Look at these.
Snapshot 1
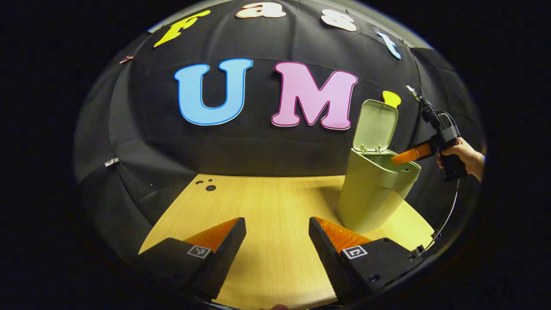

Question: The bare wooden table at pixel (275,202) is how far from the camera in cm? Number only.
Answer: 53.6

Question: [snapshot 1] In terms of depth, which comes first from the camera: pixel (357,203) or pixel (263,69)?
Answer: pixel (357,203)

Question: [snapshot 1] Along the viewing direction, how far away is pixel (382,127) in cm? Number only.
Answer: 36.3

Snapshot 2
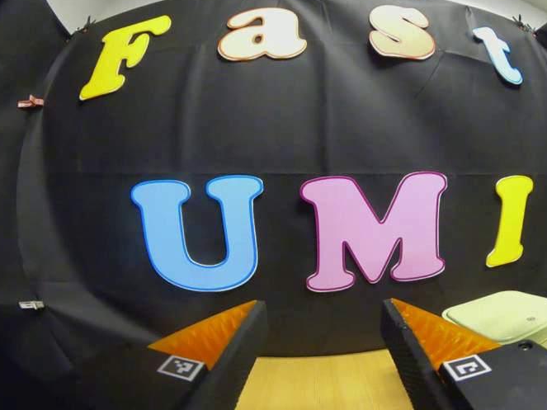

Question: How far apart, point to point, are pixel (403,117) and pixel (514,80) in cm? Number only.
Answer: 43.5

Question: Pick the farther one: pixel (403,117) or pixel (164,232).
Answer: pixel (164,232)

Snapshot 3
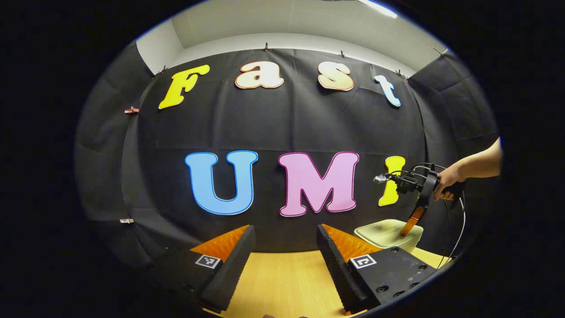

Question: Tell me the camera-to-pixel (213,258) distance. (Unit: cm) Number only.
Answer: 6.0

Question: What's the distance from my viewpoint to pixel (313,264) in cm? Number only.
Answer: 49.8

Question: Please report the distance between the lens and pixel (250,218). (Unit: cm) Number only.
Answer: 57.5

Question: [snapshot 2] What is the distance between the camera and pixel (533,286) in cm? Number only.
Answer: 52.9

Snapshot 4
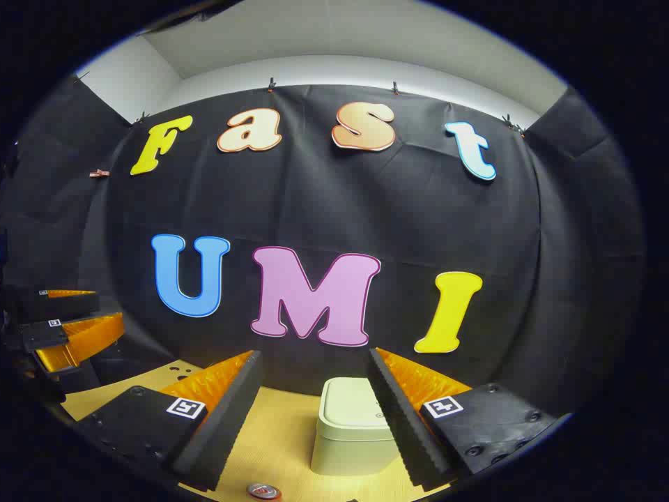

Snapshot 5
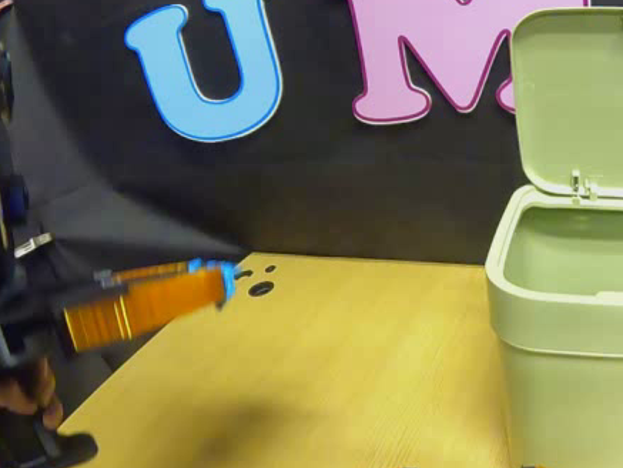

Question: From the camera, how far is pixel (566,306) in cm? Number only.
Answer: 22.6

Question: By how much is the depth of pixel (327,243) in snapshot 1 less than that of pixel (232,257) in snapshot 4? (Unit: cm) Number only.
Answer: 53.3

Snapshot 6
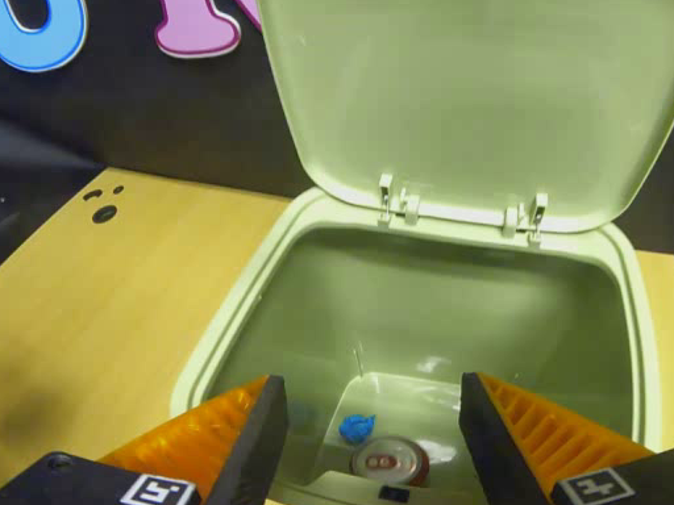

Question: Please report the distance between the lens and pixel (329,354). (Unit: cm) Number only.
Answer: 35.8

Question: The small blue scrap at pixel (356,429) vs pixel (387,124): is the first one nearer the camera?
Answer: Nope

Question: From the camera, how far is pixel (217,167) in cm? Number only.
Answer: 66.2

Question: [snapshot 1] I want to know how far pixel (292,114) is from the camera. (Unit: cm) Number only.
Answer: 50.8

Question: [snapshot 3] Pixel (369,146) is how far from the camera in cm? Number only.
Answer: 56.8

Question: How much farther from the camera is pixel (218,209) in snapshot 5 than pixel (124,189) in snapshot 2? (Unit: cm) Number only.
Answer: 34.4

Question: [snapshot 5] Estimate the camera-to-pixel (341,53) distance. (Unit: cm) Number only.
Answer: 60.6

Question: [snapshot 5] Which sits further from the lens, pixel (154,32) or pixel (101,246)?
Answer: pixel (101,246)

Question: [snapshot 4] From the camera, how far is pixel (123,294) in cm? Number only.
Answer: 63.7

